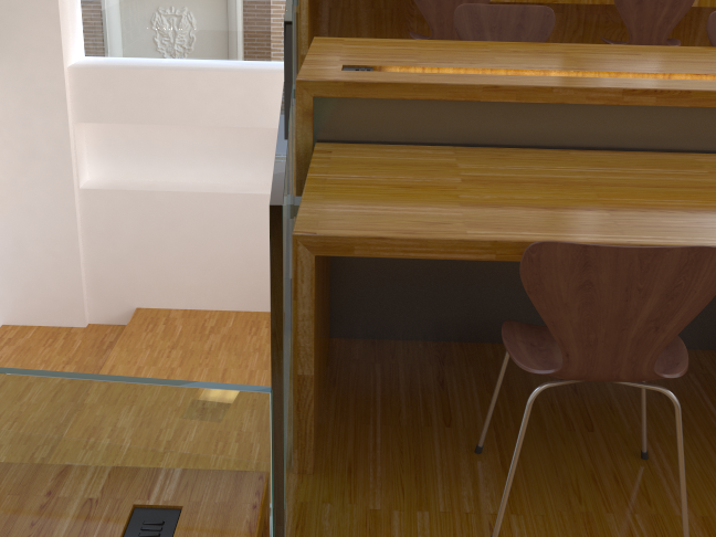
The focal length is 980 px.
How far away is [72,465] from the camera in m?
1.93

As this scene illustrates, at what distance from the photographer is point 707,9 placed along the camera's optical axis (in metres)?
5.33

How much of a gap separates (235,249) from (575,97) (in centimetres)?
1103

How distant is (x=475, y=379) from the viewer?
2.77 m

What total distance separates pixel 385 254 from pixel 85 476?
2.48 feet

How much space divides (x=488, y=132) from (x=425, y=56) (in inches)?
18.0

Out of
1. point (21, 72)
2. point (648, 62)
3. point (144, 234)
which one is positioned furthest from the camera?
point (144, 234)

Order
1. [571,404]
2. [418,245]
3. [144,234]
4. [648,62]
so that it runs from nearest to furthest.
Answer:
1. [418,245]
2. [571,404]
3. [648,62]
4. [144,234]

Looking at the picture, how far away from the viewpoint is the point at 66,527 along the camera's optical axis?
1748mm

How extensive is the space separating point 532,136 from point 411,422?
889mm

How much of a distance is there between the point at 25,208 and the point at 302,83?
1138cm

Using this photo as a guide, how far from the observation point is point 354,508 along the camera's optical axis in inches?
86.7

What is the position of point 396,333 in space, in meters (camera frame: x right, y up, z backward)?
(0.12, -0.20, -2.98)

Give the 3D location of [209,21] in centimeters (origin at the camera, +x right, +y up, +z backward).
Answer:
(-192, 320, -1260)

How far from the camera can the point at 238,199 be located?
13.3 m

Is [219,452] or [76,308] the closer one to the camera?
[219,452]

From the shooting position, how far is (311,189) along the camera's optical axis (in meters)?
2.38

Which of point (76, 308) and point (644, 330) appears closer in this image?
point (644, 330)

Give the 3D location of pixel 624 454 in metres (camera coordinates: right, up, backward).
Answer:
(0.66, -0.46, -2.43)

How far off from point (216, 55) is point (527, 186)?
1087 centimetres

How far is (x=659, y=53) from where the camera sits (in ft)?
10.7

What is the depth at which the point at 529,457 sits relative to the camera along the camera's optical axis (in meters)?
2.41
